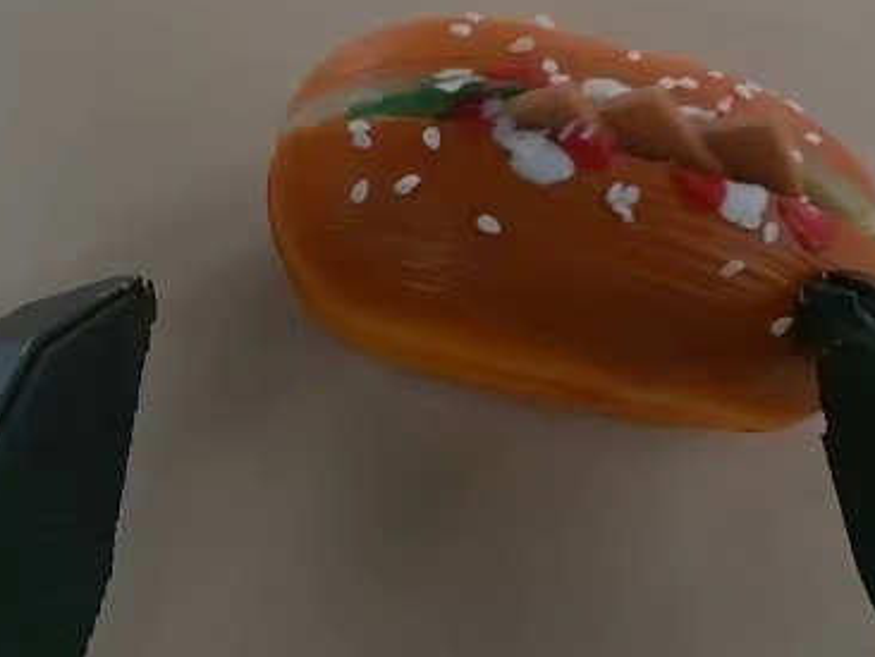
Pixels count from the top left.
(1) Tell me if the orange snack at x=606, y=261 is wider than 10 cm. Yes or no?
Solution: No.
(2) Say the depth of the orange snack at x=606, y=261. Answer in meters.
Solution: 0.102
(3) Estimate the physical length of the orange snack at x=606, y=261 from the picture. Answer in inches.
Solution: 2.4
